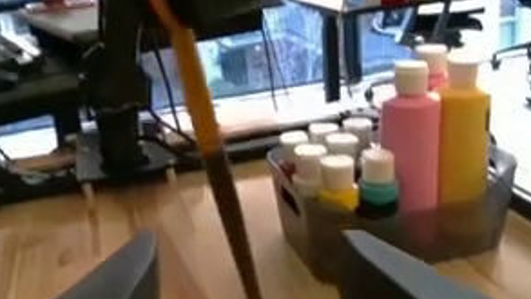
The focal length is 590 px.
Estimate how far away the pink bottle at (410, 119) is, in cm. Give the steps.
Actual span: about 12.8 cm
Opposite edges: (410, 62), (410, 211)
Span in pixels = 211 - 62 = 149 px
Distance from the camera = focal length * actual span / span in pixels = 590 * 12.8 / 149 = 50.7 cm
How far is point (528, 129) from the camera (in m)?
2.94
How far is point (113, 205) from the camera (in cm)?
69.8
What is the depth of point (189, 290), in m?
0.51
